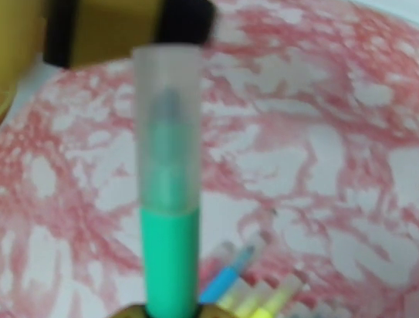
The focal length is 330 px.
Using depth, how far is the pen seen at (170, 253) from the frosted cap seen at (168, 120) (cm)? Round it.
About 3 cm
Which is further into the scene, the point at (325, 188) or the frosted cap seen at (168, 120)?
The point at (325, 188)
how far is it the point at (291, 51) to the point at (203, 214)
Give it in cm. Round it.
About 24 cm
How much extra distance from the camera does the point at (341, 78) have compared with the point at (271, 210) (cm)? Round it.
About 6 cm
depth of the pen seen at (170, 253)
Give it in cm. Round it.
About 7 cm
